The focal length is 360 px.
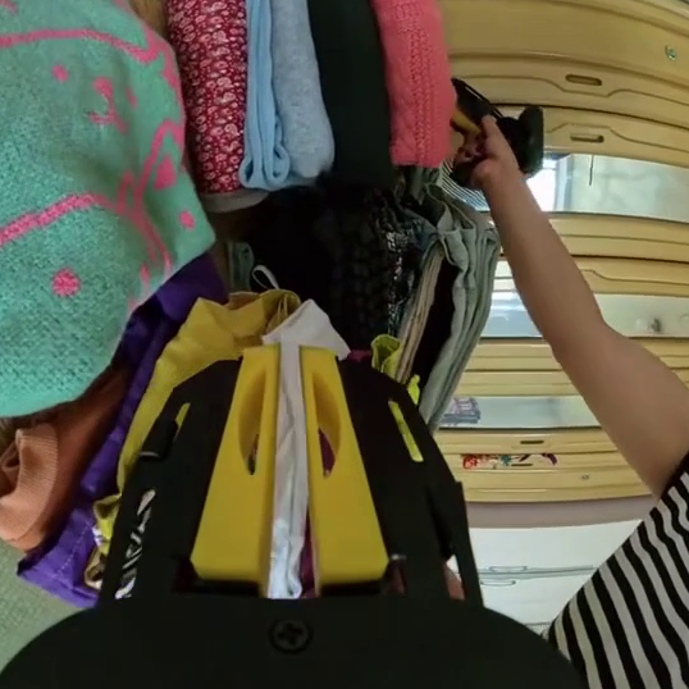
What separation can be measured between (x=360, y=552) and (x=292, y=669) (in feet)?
0.091

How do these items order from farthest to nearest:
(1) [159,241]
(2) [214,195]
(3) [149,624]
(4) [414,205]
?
(4) [414,205] > (2) [214,195] > (1) [159,241] > (3) [149,624]

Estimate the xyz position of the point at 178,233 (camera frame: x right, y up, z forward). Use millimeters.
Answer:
(-172, 120, 346)

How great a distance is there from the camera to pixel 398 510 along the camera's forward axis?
0.238 feet

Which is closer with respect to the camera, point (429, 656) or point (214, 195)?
point (429, 656)

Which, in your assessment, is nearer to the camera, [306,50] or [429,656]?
[429,656]

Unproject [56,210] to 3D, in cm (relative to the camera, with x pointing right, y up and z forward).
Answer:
(-17.6, 8.8, 17.1)

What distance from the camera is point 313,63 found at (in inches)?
15.12

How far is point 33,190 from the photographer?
15.5 cm

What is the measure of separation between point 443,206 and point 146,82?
20.63 inches

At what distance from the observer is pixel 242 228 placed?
22.96 inches

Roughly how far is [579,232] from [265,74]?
1.088 meters

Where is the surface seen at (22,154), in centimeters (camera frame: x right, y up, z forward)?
(-18.6, 11.9, 14.2)

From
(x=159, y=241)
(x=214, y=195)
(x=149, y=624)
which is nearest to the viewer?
(x=149, y=624)

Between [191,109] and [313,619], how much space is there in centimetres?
49.9

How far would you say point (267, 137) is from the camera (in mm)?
406

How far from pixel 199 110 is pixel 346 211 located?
26.0 cm

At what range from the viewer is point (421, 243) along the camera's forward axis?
0.601m

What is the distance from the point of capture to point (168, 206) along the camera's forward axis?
0.331 metres

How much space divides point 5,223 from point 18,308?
5.3 centimetres

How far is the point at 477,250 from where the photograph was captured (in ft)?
1.943

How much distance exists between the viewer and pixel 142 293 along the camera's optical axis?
255mm
